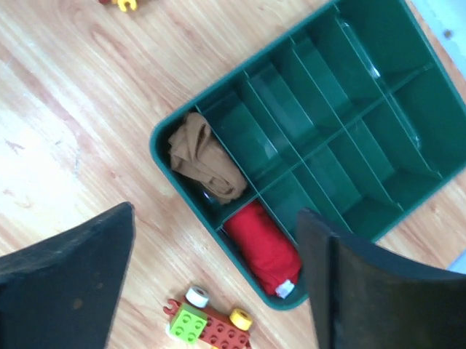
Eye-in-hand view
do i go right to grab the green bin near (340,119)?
Yes.
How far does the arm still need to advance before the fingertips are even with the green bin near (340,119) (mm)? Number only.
215
